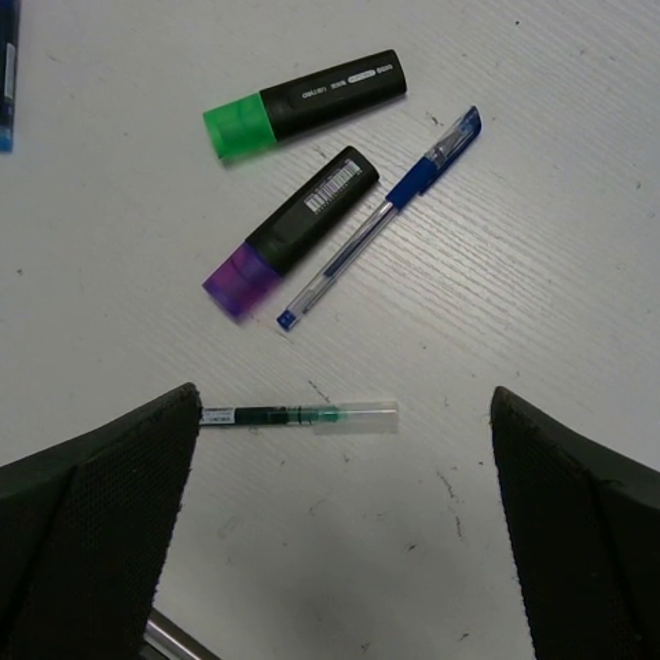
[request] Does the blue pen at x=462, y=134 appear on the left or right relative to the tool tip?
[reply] right
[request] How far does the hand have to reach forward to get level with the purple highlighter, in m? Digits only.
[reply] 0.121
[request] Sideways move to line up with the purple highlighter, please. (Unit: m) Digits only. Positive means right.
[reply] -0.041
